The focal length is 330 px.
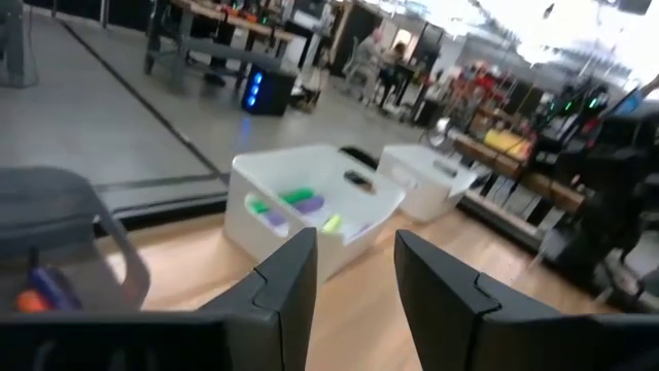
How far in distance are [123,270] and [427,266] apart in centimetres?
27.7

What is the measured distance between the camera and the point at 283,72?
375.8 centimetres

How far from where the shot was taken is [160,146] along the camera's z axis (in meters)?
2.241

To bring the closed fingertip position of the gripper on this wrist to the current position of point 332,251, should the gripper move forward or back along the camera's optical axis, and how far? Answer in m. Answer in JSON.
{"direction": "forward", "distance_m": 0.201}

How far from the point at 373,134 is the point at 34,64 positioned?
347.9 cm

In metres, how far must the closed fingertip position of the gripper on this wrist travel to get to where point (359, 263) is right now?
0.313

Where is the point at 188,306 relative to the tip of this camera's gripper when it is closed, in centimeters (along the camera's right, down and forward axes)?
(-12.6, 7.6, 15.8)

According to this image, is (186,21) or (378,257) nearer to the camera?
(378,257)

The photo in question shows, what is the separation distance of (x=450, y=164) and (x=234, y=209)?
538 mm

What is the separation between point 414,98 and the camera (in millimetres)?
4675

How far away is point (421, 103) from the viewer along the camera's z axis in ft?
15.223

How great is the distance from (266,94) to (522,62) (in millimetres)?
3118

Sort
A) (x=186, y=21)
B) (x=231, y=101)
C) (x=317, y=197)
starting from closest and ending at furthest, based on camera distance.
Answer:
(x=317, y=197), (x=186, y=21), (x=231, y=101)

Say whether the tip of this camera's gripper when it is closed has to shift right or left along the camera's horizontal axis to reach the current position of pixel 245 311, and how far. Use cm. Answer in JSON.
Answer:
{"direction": "left", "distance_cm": 2.5}

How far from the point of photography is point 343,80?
4998mm

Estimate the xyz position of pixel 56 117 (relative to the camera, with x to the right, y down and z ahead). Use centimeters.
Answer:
(-173.1, -44.0, 206.9)

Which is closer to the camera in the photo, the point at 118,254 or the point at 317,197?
the point at 118,254

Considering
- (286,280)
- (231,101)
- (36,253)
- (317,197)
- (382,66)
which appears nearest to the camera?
(286,280)

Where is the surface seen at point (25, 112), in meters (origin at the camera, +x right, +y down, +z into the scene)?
(-1.844, -0.453, 1.984)

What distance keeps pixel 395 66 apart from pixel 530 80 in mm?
1706

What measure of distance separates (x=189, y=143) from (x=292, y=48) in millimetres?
2646

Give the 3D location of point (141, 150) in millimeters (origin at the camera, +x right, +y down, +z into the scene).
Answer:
(-1212, -237, 2110)

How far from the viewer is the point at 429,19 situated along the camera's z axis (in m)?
4.364

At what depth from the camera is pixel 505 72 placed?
13.577 feet

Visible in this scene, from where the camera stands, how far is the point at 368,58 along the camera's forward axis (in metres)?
4.797

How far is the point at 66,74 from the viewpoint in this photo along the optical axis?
2.682 metres

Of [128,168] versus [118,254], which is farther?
[128,168]
